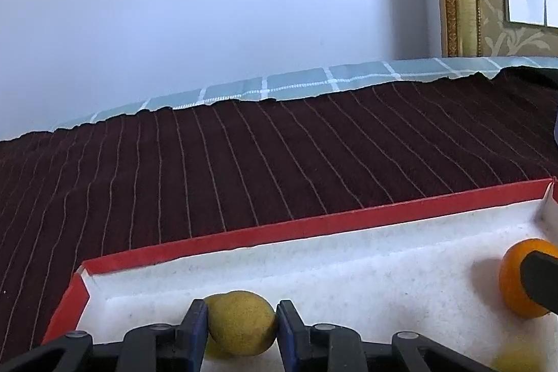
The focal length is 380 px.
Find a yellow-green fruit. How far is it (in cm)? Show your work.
Location: (241, 322)
Edges: (237, 290), (248, 356)
Span in the image = √((248 - 237)² + (356 - 290)²) = 67 px
Physical span ≈ 2.6 cm
Distance from the camera = focal length × physical span / span in the image = 380 × 2.6 / 67 = 14.7 cm
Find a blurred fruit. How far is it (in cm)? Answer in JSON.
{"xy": [521, 366], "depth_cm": 14.0}
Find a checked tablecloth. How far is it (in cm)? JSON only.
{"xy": [295, 84], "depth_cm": 48.4}
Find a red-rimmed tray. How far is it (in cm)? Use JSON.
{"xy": [295, 229], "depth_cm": 21.1}
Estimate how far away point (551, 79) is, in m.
0.354
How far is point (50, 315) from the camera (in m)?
0.237
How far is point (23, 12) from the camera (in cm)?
70.9
